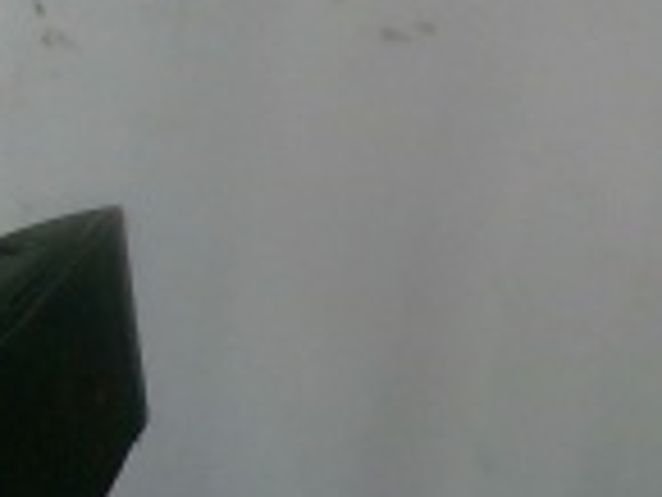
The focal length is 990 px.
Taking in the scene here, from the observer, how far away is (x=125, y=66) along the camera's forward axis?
10.80 inches

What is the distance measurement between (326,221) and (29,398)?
0.634 feet

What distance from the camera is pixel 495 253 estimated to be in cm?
26.7

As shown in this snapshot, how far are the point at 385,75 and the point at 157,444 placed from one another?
0.118 m

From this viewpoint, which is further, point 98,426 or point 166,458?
point 166,458

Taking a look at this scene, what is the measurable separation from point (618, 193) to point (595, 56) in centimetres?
3.8

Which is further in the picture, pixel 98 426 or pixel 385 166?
pixel 385 166

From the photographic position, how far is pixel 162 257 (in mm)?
278

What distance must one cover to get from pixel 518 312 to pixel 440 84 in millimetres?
65

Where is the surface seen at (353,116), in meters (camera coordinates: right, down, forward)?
(0.007, -0.036, 0.268)

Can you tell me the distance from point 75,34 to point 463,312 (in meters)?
0.129

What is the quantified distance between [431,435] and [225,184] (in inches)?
3.47

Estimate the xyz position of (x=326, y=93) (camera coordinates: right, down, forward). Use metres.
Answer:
(-0.001, -0.042, 0.268)

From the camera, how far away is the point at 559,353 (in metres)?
0.267

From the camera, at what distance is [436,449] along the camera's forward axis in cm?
27.3

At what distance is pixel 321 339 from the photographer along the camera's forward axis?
27.5 cm

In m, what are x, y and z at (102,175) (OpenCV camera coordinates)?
(-0.060, -0.020, 0.278)

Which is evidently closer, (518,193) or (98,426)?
(98,426)

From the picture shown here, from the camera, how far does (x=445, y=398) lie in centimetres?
27.2

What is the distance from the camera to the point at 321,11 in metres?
0.266

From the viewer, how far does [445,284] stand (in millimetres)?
269
